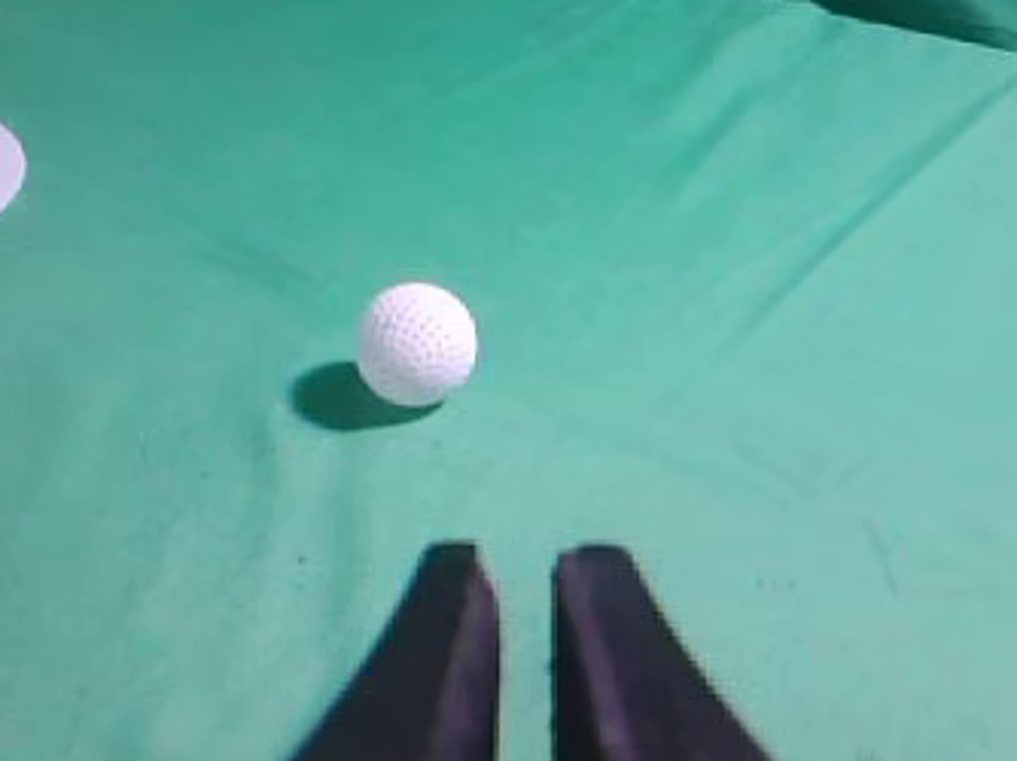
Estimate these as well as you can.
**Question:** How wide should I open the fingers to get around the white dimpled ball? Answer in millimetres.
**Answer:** Approx. 37 millimeters.

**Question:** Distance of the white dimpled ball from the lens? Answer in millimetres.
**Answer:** Approx. 474 millimeters.

